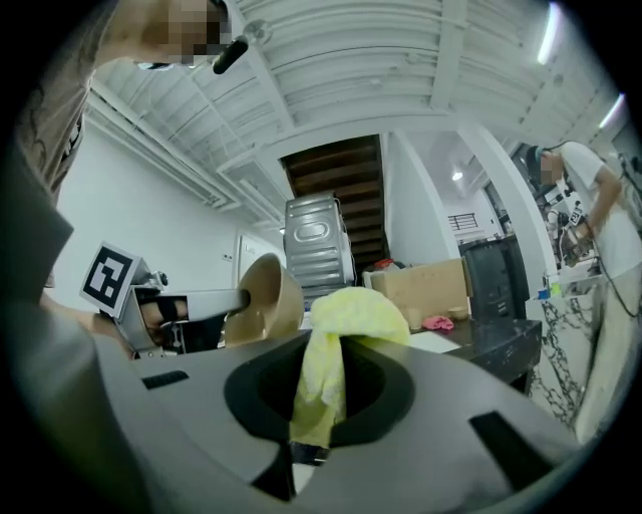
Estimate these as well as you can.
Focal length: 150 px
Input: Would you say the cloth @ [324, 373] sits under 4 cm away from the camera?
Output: no
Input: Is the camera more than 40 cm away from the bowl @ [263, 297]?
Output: no
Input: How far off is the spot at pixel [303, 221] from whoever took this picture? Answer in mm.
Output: 1291 mm
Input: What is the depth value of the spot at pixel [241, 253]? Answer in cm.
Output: 258.7 cm
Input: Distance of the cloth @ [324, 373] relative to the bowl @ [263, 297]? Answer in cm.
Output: 13.7 cm
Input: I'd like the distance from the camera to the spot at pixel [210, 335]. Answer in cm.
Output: 15.4 cm
